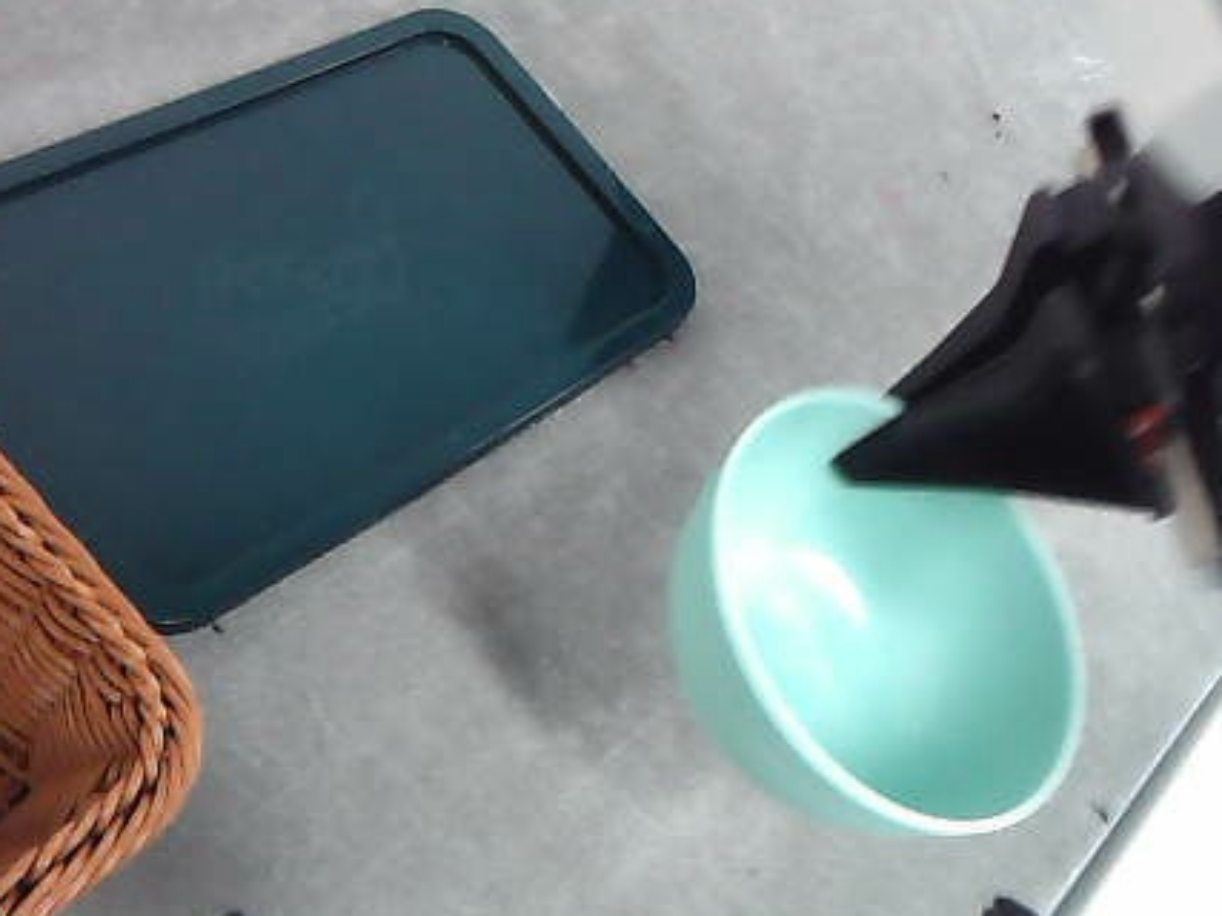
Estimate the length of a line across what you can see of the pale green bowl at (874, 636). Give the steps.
Actual size ≈ 12.3 cm
Edge pixels: (702, 494), (1058, 782)
Size in the image = √((1058 − 702)² + (782 − 494)²) = 458 px
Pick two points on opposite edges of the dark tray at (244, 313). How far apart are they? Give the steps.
Actual size ≈ 16.8 cm
Edge pixels: (170, 106), (414, 493)
Size in the image = √((414 − 170)² + (493 − 106)²) = 457 px
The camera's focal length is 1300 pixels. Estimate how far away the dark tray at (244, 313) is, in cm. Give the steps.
Depth = focal length × actual size / size in the image = 1300 × 16.8 / 457 = 47.8 cm
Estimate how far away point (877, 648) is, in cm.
41.6
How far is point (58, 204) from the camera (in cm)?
43.0
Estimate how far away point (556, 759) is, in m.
0.422
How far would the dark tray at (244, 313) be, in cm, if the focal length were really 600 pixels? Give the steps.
Depth = focal length × actual size / size in the image = 600 × 16.8 / 457 = 22.1 cm
